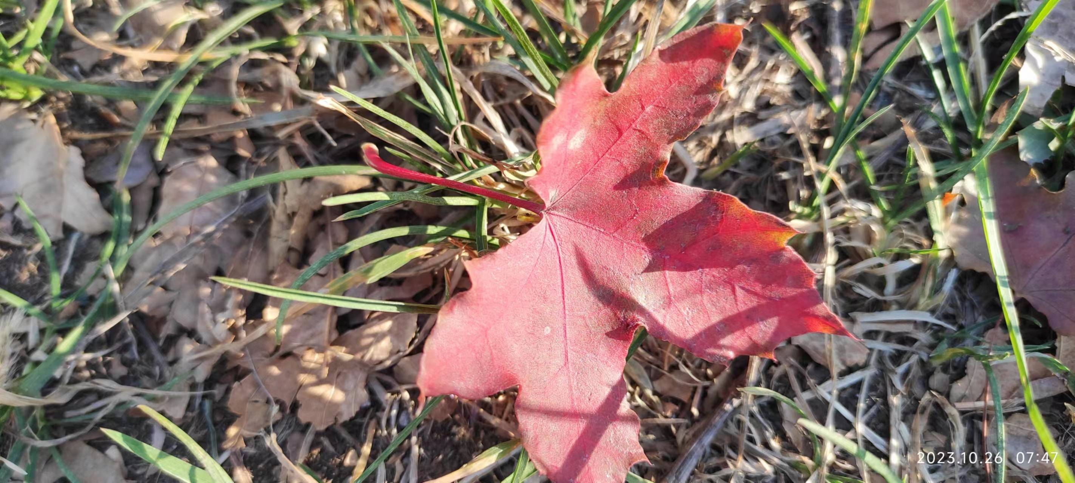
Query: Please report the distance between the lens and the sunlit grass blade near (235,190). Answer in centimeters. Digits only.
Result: 17.0
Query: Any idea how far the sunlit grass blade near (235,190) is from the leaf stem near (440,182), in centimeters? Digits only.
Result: 5.6
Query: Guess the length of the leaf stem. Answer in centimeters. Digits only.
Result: 3.9
